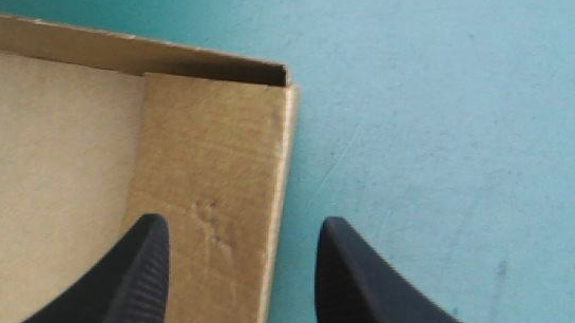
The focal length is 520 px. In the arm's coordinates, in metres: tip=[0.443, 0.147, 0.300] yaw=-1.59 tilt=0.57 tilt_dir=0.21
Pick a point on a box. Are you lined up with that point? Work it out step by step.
Box: at (45, 132)
Spot straight below the gripper: (283, 230)
Error right in the image: about -0.155 m
Error up in the image: about 0.060 m
Image right, in the arm's axes = (cos(yaw), sin(yaw)) = (cos(-1.59), sin(-1.59)) = (-0.019, -1.000)
Image up, in the arm's axes = (-sin(yaw), cos(yaw)) = (1.000, -0.019)
Move = error right * image right + error up * image up = -0.155 * (-0.019, -1.000) + 0.060 * (1.000, -0.019) = (0.063, 0.154) m
Target = tip + move = (0.443, 0.147) + (0.063, 0.154) = (0.506, 0.301) m
Length of the move = sqrt(0.063^2 + 0.154^2) = 0.166 m
Lined up (within 0.02 m)? 0.166 >= 0.02, so no
